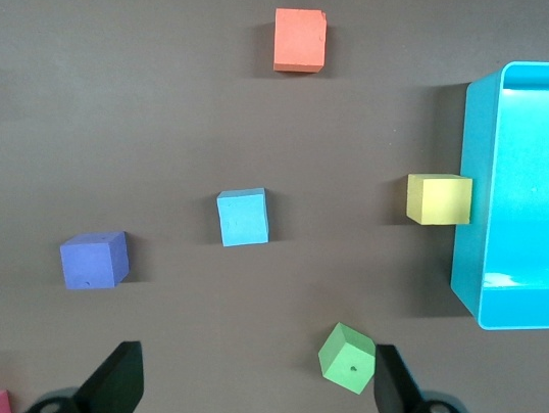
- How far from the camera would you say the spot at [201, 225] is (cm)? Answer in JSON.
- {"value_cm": 55.5}
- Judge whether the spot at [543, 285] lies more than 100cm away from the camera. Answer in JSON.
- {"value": false}
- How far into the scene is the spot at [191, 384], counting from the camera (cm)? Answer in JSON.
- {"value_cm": 59.9}
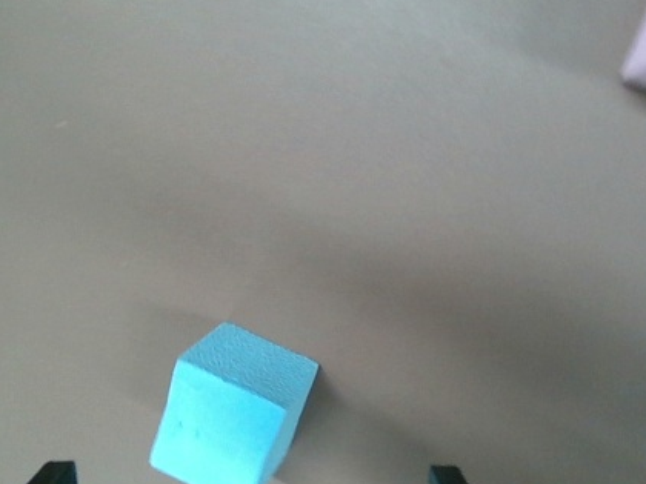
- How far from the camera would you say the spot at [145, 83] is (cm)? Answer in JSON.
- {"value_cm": 32.1}
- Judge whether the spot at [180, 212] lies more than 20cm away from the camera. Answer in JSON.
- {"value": true}
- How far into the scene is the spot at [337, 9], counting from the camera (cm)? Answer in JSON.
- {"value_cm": 29.2}
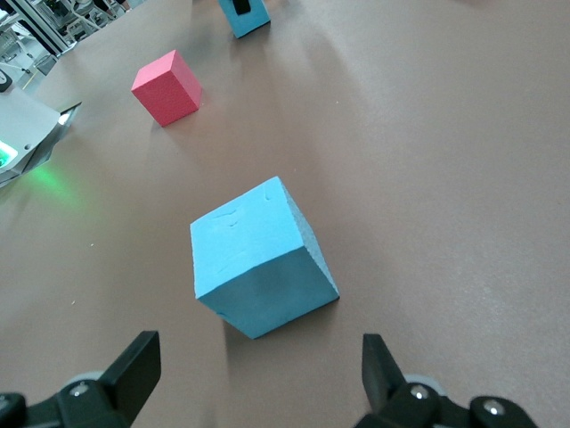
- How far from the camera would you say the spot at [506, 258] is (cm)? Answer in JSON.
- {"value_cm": 18.4}
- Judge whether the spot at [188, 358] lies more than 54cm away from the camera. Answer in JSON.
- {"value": false}
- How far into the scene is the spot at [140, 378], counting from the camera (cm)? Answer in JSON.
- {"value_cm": 12.9}
